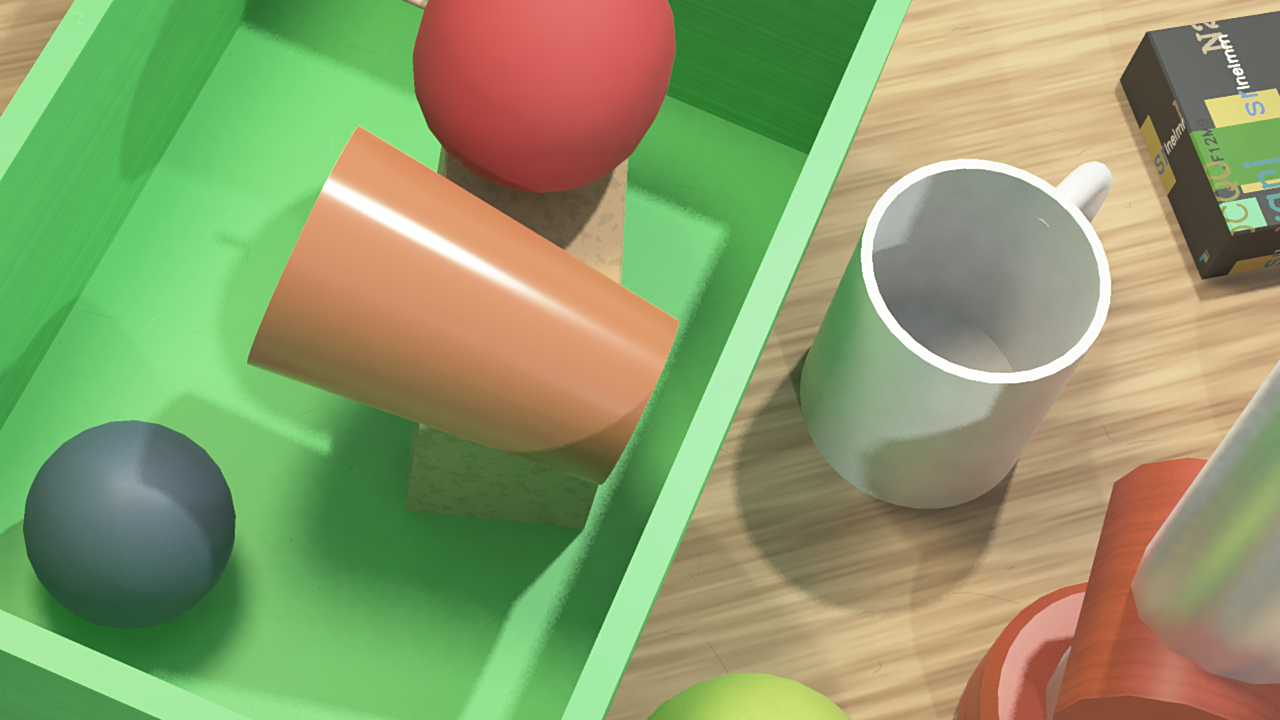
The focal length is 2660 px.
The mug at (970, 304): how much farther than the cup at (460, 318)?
14.9 centimeters
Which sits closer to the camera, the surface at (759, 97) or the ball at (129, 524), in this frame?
The ball at (129, 524)
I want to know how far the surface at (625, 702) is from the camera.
75.6 centimeters
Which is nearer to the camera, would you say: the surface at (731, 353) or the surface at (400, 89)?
The surface at (731, 353)
